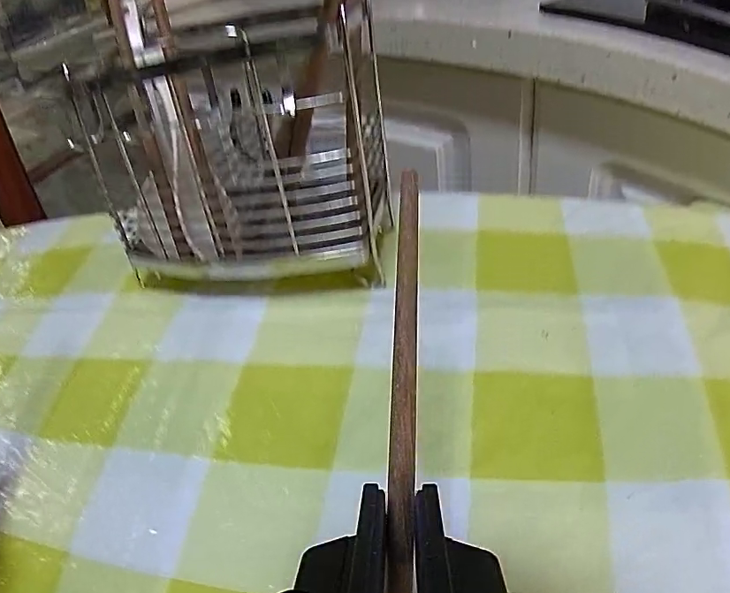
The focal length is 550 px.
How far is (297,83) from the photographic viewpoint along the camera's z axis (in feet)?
0.720

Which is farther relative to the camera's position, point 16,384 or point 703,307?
point 16,384

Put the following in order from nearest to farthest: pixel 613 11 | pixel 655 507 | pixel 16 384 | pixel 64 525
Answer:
pixel 655 507
pixel 64 525
pixel 16 384
pixel 613 11

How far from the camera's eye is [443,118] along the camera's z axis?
495 mm

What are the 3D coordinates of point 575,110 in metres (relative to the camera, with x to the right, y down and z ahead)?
(0.164, -0.153, 0.397)

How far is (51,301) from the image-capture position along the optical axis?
339mm

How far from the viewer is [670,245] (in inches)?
11.82

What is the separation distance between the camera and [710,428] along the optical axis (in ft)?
0.660

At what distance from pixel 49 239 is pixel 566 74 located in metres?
0.433

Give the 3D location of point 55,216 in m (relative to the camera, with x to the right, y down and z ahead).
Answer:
(-0.649, -0.185, 1.009)

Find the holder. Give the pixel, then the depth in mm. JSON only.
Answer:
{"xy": [252, 174], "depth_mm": 254}

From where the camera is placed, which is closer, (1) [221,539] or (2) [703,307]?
(1) [221,539]

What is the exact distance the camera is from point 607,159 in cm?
40.6

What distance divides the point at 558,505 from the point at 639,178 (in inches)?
12.23

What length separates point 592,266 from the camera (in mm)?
292

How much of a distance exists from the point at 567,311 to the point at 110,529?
9.59 inches

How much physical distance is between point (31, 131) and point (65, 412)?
209.7 cm

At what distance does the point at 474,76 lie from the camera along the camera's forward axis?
44.1 centimetres
